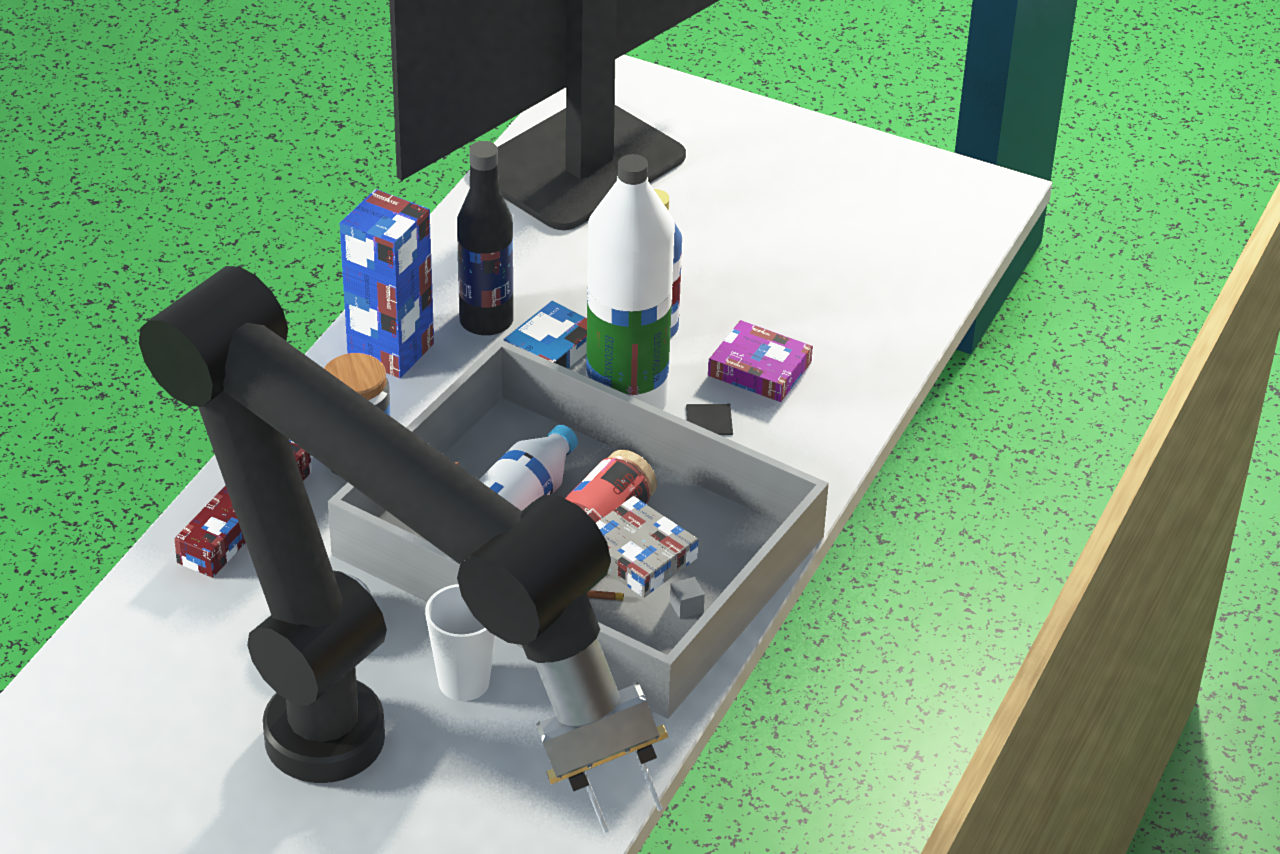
Please identify which of the bottle at [630, 287] and pixel [269, 456] is nearest the camera.
=> Pixel [269, 456] is nearer.
How far away does the tile at [711, 417] sit from the point where this was shot?
=> 3.05 m, roughly.
Length of the straight line joining pixel [690, 569] and the tile at [711, 417]?
=> About 0.23 m.
Determine the distance from the bottle at [630, 287] to pixel [691, 851].
=> roughly 0.95 m
